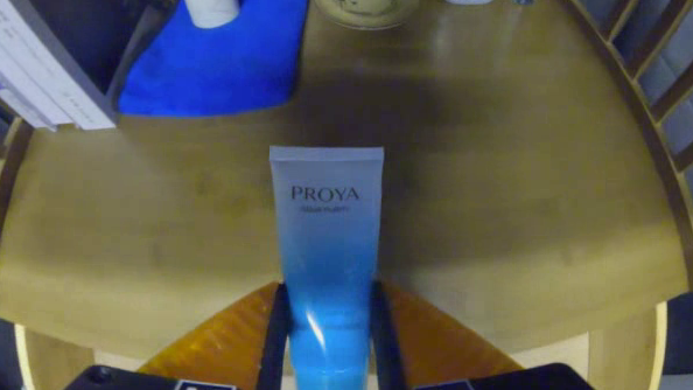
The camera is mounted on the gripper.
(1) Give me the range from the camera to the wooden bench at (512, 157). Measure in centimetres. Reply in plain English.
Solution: The camera sees the wooden bench at (512, 157) at a depth of 21.7cm.
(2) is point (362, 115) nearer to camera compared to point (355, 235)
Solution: no
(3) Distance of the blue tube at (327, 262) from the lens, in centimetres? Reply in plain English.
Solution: Looking through the camera, the blue tube at (327, 262) is about 13.1cm away.
